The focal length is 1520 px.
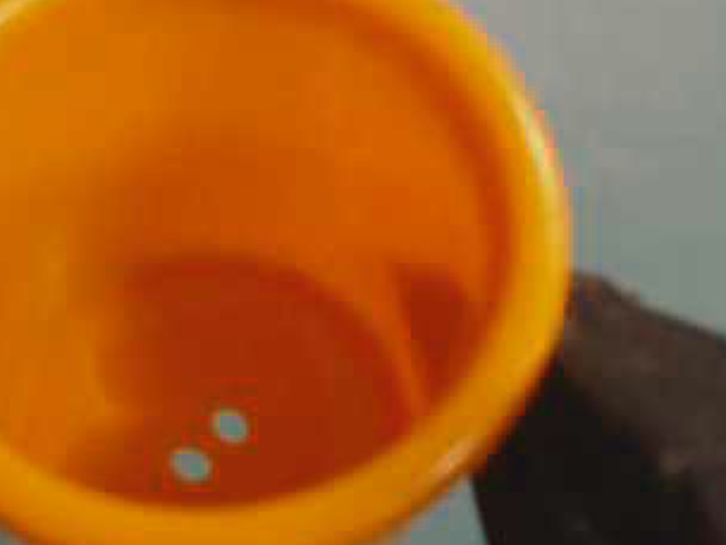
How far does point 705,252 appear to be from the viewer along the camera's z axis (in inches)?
10.13

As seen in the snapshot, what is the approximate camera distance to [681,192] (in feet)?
0.865

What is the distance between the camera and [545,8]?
286mm

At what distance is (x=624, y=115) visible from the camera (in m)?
0.272

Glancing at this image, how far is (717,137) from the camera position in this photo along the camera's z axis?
271 millimetres

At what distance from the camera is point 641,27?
0.285m

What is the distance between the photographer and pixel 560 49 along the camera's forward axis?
28.0 cm

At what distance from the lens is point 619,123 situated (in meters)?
0.271

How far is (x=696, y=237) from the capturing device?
25.9cm
